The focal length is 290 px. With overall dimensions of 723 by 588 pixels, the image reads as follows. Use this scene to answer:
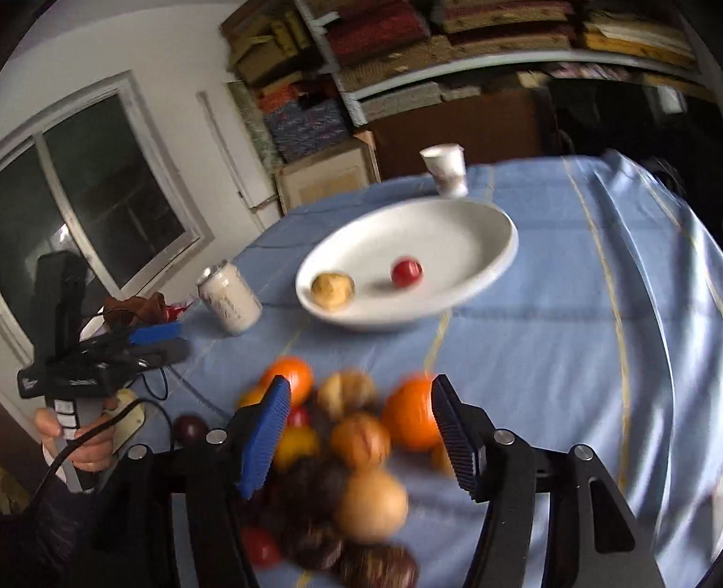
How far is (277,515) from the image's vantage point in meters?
0.135

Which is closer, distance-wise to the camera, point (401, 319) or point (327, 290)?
point (401, 319)

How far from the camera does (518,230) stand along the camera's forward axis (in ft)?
1.056

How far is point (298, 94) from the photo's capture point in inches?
55.17

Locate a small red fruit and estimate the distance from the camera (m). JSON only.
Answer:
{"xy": [406, 272], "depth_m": 0.280}

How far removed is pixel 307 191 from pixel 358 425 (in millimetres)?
1565

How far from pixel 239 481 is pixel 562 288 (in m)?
0.278

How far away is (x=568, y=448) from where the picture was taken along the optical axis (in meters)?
0.121

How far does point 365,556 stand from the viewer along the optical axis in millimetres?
104

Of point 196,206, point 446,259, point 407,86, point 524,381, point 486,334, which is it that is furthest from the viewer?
point 196,206

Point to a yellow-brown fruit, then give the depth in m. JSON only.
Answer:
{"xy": [332, 290], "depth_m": 0.284}

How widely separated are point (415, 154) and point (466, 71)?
0.501m

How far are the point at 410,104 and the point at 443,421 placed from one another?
1420mm

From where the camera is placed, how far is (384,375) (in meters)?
0.227

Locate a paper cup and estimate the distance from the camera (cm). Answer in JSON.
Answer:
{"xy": [445, 170], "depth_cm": 44.8}

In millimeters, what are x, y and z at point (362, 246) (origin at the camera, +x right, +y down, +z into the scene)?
(2, -68, 411)

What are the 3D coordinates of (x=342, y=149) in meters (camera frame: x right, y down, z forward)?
(-0.100, -0.750, 1.368)

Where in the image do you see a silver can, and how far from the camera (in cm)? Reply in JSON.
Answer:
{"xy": [229, 304], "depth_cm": 34.3}

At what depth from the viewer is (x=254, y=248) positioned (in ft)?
2.106

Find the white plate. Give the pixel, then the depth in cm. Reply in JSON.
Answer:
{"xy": [407, 231], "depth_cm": 40.3}

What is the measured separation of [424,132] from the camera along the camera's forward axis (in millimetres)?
1149

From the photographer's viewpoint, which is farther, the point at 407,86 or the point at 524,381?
the point at 407,86
